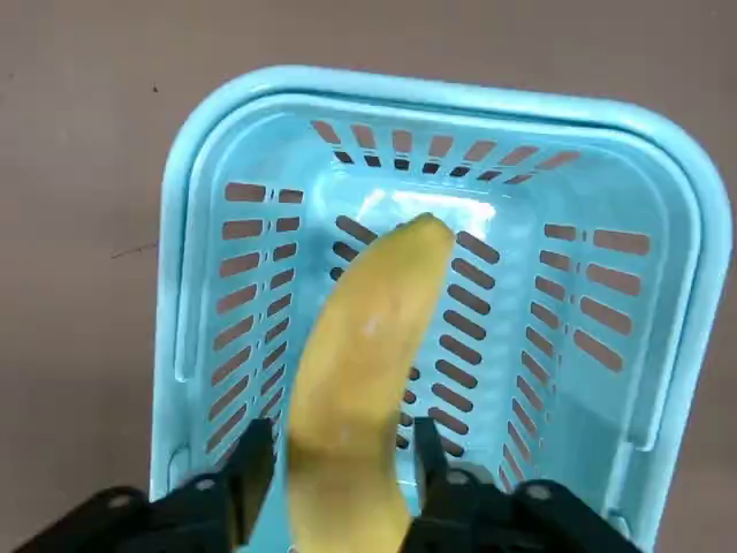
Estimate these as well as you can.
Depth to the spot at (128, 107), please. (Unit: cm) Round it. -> The spot at (128, 107) sits about 31 centimeters away.
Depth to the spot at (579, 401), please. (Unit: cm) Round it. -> The spot at (579, 401) sits about 21 centimeters away.
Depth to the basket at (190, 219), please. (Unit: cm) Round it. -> The basket at (190, 219) sits about 16 centimeters away.
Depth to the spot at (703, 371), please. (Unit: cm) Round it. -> The spot at (703, 371) sits about 31 centimeters away.
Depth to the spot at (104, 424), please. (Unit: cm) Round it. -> The spot at (104, 424) sits about 35 centimeters away.
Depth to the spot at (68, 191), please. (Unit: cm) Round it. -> The spot at (68, 191) sits about 32 centimeters away.
